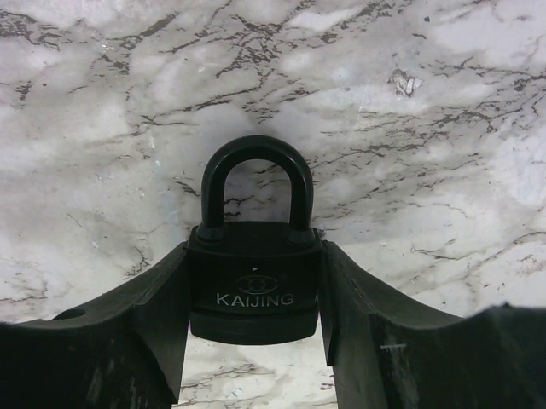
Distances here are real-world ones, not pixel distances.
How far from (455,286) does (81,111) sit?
0.189 meters

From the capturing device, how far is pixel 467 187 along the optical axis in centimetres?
14.2

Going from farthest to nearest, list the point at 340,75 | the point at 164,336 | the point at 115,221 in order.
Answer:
the point at 115,221
the point at 340,75
the point at 164,336

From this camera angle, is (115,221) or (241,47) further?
(115,221)

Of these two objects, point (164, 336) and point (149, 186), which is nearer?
point (164, 336)

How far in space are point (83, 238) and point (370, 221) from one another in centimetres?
12.7

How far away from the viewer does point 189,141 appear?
12.5 centimetres

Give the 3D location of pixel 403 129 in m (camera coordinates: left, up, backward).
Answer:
(-0.048, 0.030, -0.126)

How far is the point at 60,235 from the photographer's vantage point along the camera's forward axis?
14.5 centimetres

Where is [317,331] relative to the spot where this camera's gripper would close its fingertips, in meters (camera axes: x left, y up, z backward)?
(-0.030, -0.051, -0.039)

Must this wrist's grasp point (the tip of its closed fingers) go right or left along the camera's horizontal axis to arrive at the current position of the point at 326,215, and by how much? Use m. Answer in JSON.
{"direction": "right", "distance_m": 0.028}

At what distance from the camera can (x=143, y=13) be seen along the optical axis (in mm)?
102

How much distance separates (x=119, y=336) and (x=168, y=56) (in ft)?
0.282

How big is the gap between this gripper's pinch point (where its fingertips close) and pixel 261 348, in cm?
7.8

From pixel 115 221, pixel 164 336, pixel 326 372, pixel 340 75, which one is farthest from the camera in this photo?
pixel 326 372

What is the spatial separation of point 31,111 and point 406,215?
15.2 centimetres

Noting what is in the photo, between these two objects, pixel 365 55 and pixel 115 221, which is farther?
pixel 115 221

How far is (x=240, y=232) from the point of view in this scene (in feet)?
0.454

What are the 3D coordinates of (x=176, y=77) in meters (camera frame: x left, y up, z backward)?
(0.034, 0.044, -0.112)

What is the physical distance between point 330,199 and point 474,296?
0.106 m

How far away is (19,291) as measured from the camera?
16.1cm

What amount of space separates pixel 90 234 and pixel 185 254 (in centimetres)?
5.0

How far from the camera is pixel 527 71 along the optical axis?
0.384 feet

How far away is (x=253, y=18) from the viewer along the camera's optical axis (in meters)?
0.104

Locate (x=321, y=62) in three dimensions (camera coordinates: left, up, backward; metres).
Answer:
(-0.015, 0.049, -0.112)

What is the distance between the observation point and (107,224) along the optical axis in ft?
0.468

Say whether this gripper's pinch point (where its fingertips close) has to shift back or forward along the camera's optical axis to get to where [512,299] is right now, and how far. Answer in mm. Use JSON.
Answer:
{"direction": "forward", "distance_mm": 33}
